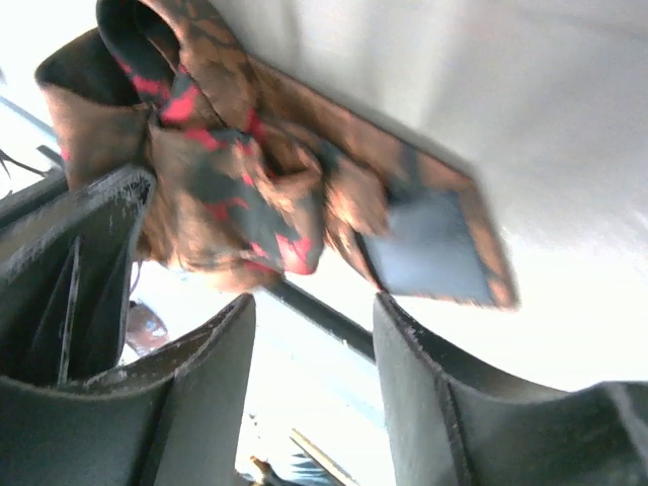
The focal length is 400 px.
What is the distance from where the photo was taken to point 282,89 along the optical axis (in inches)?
5.62

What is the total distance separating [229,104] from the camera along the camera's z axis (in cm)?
13.8

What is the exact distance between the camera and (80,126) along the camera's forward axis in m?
0.125

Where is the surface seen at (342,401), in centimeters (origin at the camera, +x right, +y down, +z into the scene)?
(1.7, 14.2, 36.3)

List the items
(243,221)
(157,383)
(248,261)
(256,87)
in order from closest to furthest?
(157,383), (256,87), (243,221), (248,261)

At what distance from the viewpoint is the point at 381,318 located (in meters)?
0.134

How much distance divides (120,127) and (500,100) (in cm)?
11.8

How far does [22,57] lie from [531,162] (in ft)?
1.198

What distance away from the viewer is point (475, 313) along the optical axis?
0.543 feet

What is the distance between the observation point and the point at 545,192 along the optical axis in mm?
109

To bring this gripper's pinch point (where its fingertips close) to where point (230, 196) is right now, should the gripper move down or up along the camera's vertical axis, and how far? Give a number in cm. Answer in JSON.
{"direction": "up", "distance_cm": 4.0}

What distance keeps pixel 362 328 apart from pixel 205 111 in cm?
17.3

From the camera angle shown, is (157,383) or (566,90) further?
(566,90)

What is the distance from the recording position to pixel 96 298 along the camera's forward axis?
0.142 m

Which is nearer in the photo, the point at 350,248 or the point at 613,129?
the point at 613,129

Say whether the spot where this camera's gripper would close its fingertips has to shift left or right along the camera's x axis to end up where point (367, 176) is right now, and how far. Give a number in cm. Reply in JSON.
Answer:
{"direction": "right", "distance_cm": 1.9}

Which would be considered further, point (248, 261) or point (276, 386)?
point (276, 386)

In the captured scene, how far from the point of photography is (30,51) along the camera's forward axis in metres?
0.280

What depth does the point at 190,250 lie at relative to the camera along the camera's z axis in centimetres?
17.0

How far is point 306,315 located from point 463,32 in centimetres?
22.6

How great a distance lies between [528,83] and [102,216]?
13.3cm

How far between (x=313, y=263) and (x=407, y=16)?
106mm

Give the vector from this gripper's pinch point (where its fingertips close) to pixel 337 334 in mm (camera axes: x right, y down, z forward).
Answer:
(13, 42, 131)

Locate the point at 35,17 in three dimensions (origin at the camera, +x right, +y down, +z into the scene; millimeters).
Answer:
(-174, -138, 237)

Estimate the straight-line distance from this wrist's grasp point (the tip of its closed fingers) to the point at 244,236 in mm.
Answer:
46

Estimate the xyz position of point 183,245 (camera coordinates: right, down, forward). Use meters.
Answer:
(-0.060, 0.000, 0.169)

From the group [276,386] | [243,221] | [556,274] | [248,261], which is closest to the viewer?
[556,274]
